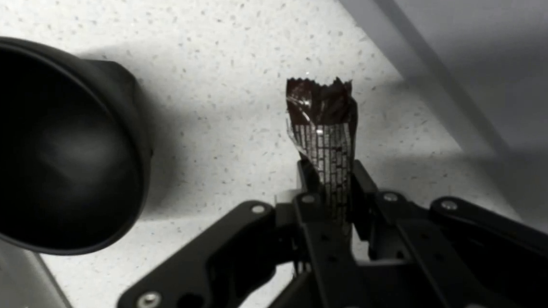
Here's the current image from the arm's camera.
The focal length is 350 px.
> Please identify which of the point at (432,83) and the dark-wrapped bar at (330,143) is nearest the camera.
The dark-wrapped bar at (330,143).
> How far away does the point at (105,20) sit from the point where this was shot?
Approximately 199 mm.
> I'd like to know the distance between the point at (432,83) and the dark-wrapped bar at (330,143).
Approximately 74 mm.
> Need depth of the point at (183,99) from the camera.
Approximately 217 mm.
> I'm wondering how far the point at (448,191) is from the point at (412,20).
Approximately 113 mm.
